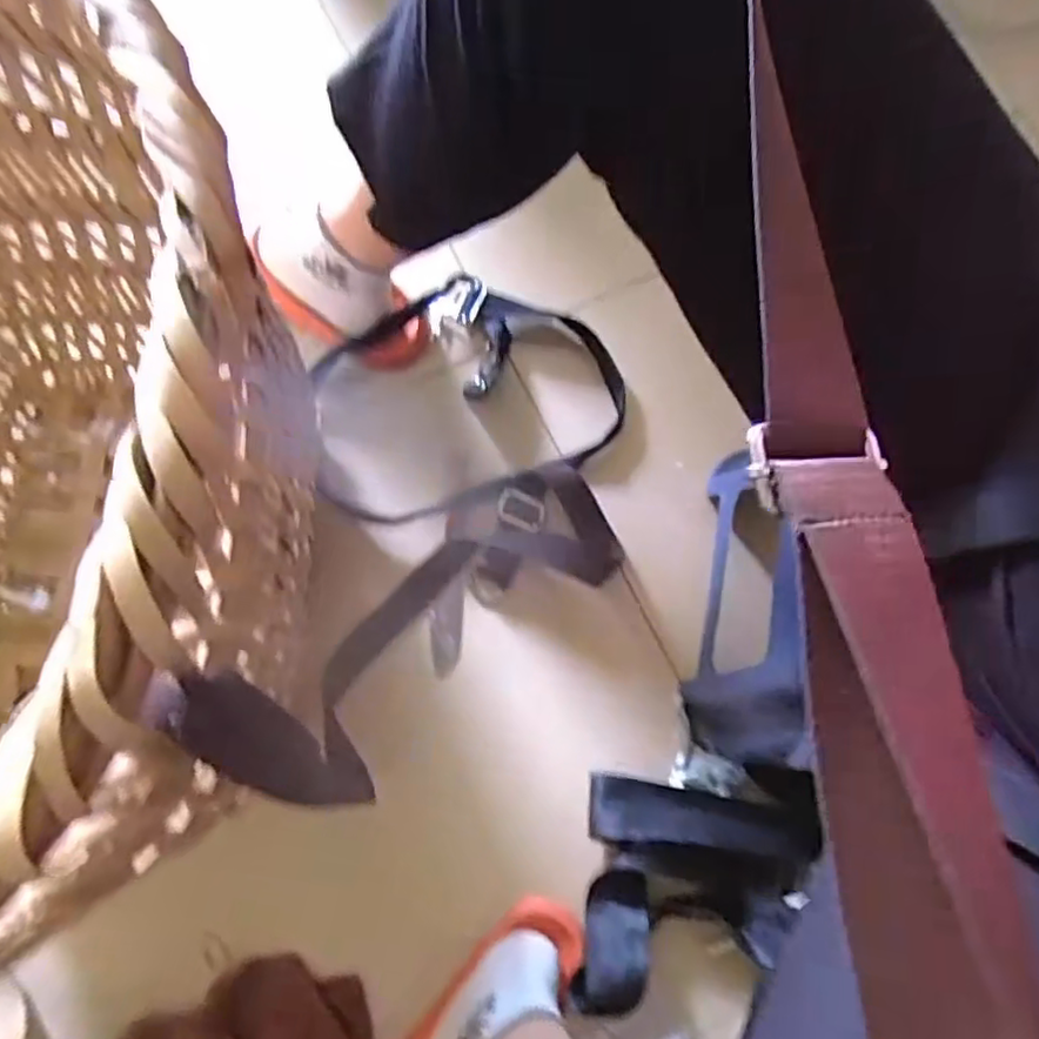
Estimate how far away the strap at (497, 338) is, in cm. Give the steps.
Endpoints: (319, 482), (622, 375)
Actual span ≈ 29.6 cm
Span in pixels = √((622 − 319)² + (482 − 375)²) = 321 px
Focal length ≈ 750 px
Distance from the camera = focal length × actual span / span in pixels = 750 × 29.6 / 321 = 69.2 cm
